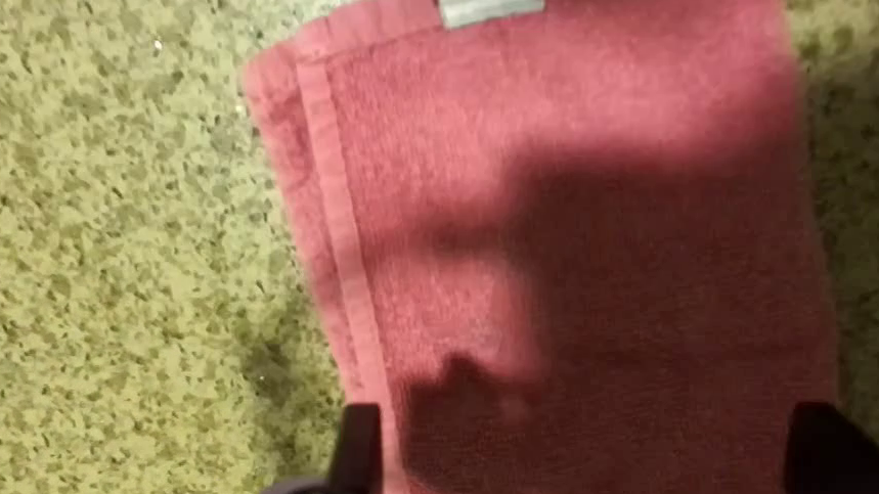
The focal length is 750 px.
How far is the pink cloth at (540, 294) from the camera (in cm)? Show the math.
True size: about 15.1 cm
Opposite edges: (316, 300), (826, 288)
Apparent size = sqrt((826 - 316)^2 + (300 - 288)^2) = 510 px
Distance = focal length * true size / apparent size = 750 * 15.1 / 510 = 22.2 cm
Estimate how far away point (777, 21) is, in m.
0.204
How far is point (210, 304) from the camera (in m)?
0.245
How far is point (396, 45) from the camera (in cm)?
21.9
